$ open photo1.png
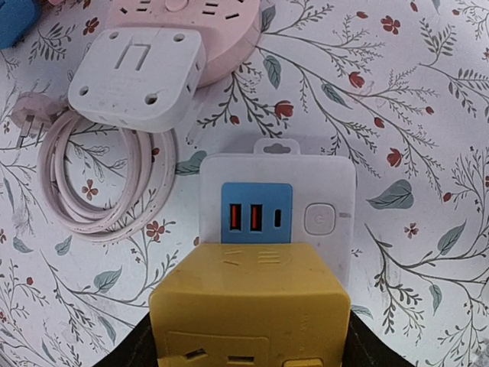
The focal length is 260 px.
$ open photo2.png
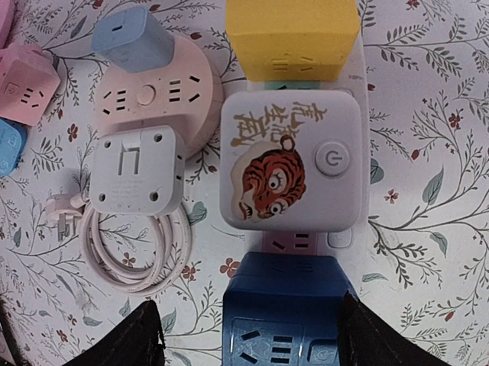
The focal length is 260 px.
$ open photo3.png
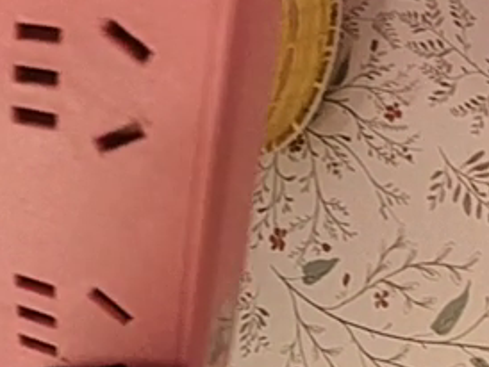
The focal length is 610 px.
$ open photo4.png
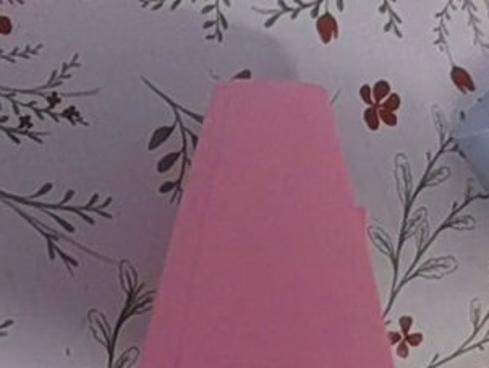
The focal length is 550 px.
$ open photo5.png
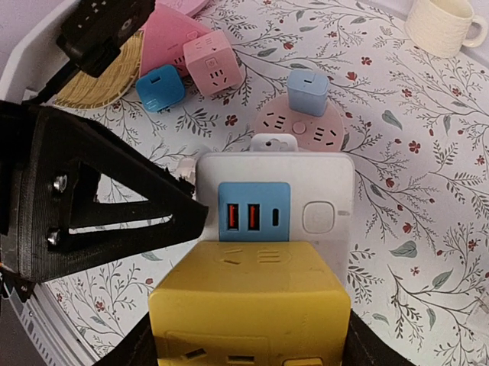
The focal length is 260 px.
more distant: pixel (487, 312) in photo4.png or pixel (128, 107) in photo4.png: pixel (487, 312) in photo4.png
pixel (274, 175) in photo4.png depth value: 10 cm
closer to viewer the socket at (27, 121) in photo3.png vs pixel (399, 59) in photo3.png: the socket at (27, 121) in photo3.png
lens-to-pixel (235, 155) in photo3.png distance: 8 cm
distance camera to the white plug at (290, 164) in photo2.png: 10 cm
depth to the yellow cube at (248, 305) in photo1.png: 7 cm
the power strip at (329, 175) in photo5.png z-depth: 12 cm
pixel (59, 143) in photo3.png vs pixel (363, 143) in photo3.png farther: pixel (363, 143) in photo3.png
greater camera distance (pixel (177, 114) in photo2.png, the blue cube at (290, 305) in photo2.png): pixel (177, 114) in photo2.png
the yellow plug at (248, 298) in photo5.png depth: 7 cm
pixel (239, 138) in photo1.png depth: 15 cm
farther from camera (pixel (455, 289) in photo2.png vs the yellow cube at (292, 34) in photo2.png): pixel (455, 289) in photo2.png
